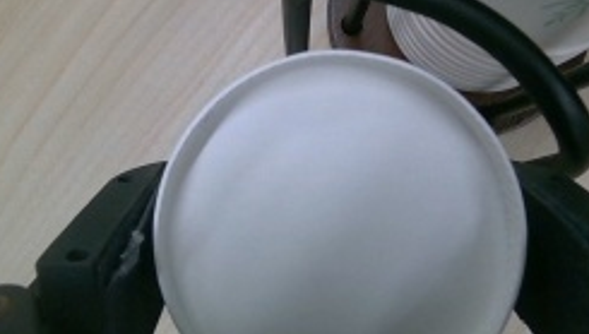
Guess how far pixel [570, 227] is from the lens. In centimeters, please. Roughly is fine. 8 centimeters
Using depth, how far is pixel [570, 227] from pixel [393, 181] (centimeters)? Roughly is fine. 3 centimeters
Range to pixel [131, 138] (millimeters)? 217 millimeters
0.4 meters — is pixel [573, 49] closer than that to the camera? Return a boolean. true
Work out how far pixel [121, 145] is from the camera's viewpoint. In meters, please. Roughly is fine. 0.22 meters
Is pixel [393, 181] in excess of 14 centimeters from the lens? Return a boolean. false
